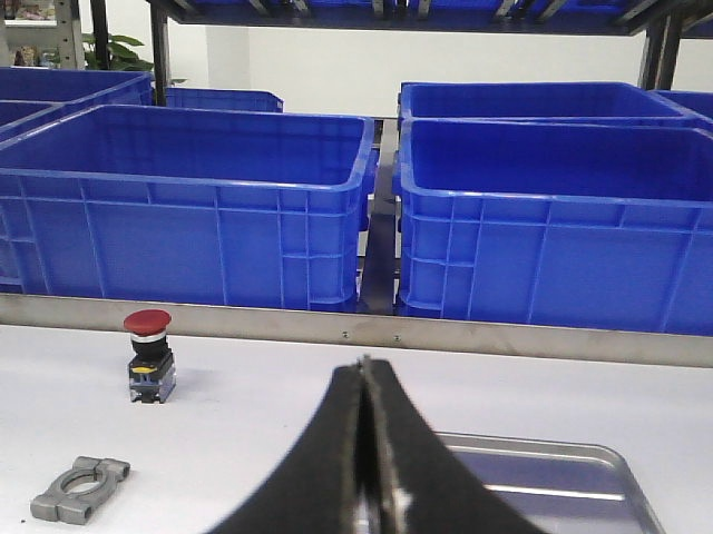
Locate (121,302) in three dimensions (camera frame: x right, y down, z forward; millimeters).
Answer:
(-258, 53, 615)

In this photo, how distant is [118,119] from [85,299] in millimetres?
348

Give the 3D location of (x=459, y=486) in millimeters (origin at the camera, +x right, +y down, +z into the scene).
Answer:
(14, 30, 70)

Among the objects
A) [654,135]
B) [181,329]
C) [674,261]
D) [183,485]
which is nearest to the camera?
[183,485]

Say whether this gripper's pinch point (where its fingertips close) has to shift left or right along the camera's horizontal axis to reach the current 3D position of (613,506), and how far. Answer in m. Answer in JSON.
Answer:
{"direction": "right", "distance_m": 0.176}

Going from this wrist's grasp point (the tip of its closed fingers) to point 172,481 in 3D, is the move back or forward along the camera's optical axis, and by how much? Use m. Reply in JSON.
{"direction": "forward", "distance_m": 0.282}

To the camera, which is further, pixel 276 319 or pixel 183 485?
pixel 276 319

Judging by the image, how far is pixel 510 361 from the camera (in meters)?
0.58

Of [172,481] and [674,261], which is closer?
[172,481]

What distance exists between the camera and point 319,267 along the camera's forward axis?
0.58 m

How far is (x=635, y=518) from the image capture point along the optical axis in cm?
37.0

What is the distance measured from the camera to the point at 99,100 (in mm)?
931

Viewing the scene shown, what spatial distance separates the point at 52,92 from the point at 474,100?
868 mm

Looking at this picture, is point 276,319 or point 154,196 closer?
point 154,196

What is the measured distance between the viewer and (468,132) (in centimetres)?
80.3

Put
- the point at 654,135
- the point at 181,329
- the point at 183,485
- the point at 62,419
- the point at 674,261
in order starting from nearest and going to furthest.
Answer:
1. the point at 183,485
2. the point at 62,419
3. the point at 674,261
4. the point at 181,329
5. the point at 654,135

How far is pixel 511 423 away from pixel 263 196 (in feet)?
1.03

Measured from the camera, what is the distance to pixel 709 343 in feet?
1.85

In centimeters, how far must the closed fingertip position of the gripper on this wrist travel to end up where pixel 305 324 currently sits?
49.0

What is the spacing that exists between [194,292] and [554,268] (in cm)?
38.6

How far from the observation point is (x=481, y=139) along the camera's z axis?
805 mm

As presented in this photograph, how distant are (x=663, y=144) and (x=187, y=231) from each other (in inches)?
25.88

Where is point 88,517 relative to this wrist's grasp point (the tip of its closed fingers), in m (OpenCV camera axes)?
(-0.176, 0.141, 0.246)

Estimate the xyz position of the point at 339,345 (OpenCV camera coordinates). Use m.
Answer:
(-0.015, 0.100, 0.599)

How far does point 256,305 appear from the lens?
615mm

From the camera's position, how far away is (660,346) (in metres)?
0.57

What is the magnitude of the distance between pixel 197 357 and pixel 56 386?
12.7cm
